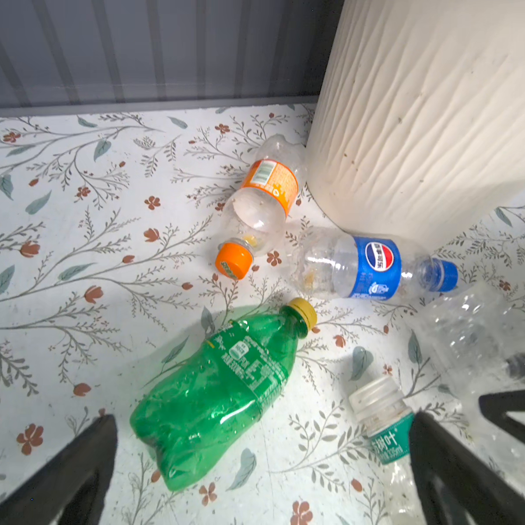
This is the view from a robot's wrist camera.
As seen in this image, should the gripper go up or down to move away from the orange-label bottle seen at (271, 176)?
Down
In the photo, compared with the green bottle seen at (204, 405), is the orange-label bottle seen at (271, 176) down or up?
Up
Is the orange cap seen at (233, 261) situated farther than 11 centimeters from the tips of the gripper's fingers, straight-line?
Yes
